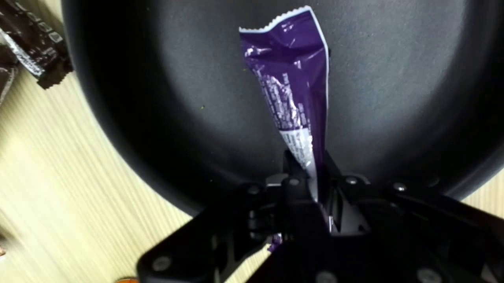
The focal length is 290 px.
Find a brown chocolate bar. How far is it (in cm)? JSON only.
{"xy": [37, 45], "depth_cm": 19.9}
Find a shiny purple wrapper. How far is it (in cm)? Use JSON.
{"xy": [284, 47], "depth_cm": 13.3}
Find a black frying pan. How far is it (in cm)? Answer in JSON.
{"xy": [177, 102], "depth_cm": 23.0}
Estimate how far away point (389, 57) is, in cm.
21.1
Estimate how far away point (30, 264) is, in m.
0.318
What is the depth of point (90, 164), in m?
0.263
